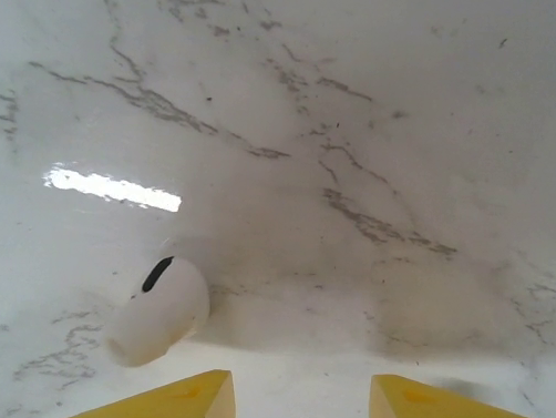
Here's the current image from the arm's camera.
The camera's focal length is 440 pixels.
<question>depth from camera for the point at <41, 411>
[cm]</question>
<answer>~11.9 centimeters.</answer>
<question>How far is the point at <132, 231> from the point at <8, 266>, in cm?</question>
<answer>~3.2 centimeters.</answer>
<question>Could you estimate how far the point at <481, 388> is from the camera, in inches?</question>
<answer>~4.0 inches.</answer>
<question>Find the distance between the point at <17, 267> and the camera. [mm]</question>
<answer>~99 millimeters.</answer>
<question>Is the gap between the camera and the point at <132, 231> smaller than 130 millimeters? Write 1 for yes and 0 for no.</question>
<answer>1</answer>
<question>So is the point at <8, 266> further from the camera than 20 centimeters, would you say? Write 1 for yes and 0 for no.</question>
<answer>0</answer>
